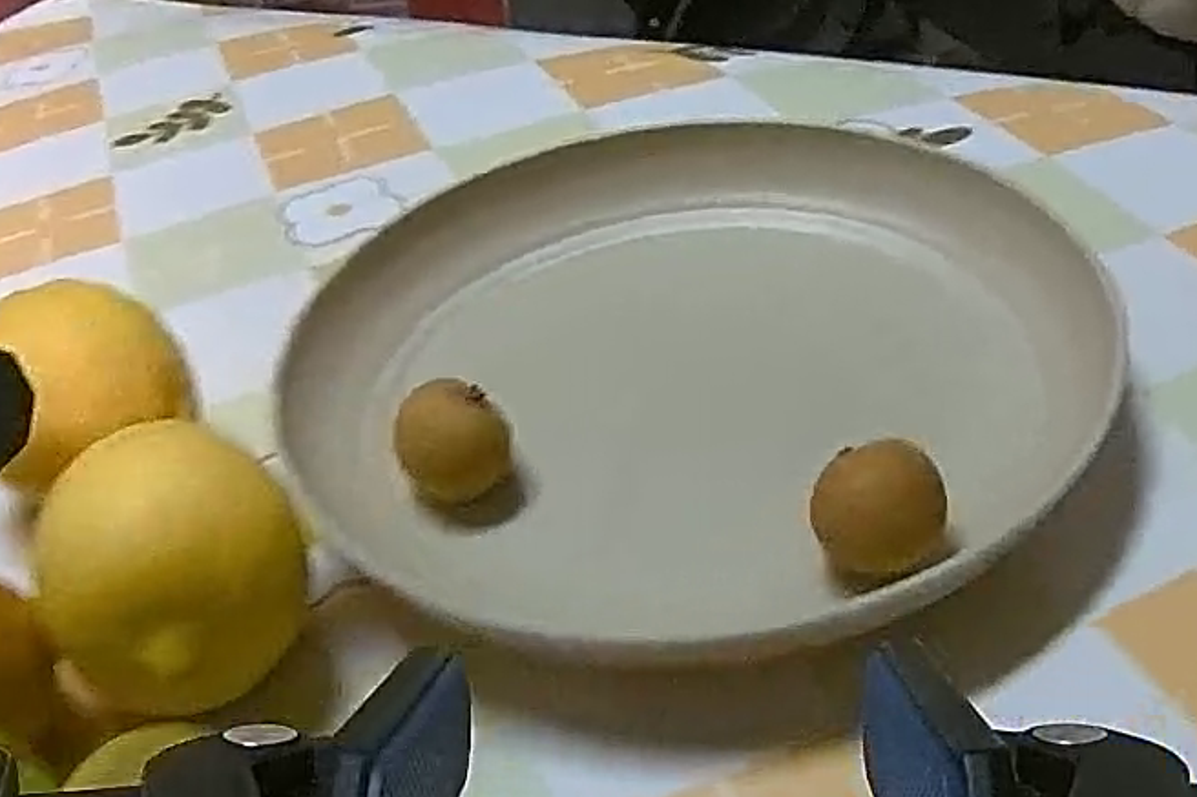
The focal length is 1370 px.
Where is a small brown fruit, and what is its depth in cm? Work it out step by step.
Location: (874, 509)
Opposite edges: (809, 509), (946, 509)
Apparent span = 946 - 809 = 137 px
Actual span ≈ 2.7 cm
Depth = focal length * actual span / apparent span = 1370 * 2.7 / 137 = 27.0 cm
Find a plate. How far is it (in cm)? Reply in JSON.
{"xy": [683, 310], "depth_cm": 35.1}
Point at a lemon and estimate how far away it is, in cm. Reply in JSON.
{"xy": [165, 549], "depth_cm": 23.5}
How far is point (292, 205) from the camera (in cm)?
43.4
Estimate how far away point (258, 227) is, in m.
0.425
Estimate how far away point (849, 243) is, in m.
0.365
